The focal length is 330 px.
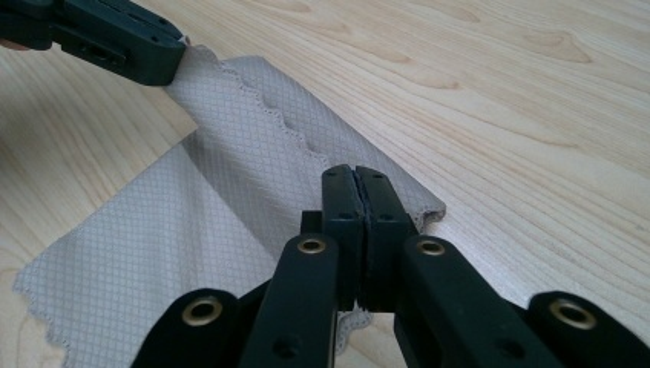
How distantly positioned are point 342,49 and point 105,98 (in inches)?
5.88

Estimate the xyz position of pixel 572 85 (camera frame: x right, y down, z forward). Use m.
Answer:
(0.134, -0.053, 0.178)

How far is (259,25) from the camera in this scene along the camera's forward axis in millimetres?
227

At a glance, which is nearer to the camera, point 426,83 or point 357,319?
point 357,319

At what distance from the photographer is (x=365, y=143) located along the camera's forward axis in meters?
0.144

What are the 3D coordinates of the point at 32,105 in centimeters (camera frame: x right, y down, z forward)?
(-18.1, -4.9, 20.5)

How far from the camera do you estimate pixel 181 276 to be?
0.141 meters

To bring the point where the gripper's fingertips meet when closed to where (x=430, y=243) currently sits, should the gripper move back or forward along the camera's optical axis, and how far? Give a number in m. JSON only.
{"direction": "back", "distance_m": 0.042}

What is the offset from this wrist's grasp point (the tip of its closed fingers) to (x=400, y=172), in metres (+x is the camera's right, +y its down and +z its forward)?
(0.022, -0.011, 0.024)

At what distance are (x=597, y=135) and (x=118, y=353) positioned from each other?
233 millimetres

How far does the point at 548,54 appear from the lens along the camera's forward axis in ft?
0.627

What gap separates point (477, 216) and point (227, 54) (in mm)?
176

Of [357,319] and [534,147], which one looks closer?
[357,319]

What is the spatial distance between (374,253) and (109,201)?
0.487 ft

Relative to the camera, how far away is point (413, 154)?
0.164 m

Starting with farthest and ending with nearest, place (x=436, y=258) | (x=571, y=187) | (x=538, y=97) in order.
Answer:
(x=538, y=97) → (x=571, y=187) → (x=436, y=258)

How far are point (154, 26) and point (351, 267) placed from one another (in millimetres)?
125

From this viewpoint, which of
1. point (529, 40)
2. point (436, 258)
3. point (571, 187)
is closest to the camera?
point (436, 258)

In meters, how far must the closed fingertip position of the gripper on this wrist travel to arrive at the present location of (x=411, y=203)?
0.028

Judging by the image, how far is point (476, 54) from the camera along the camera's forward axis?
19.6 cm

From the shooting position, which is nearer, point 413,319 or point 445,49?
point 413,319

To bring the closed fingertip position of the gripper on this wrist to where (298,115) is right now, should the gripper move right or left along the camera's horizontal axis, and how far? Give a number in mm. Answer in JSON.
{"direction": "left", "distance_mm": 20}

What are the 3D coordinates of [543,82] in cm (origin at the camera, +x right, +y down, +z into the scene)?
(12.0, -5.6, 18.1)

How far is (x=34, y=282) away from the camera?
0.146 meters

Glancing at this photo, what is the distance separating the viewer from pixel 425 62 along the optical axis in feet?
0.643

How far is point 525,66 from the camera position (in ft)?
0.617
